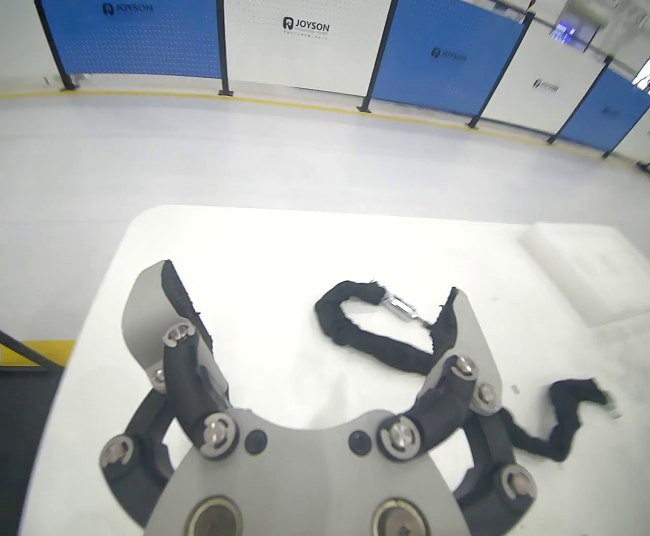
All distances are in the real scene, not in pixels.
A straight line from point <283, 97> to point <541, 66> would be 9.2 feet long.
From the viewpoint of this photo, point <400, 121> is 8.2 feet away.
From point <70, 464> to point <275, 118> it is 8.0 feet.
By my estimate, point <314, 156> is 5.9 feet from the camera.
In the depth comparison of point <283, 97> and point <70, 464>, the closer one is point <70, 464>.
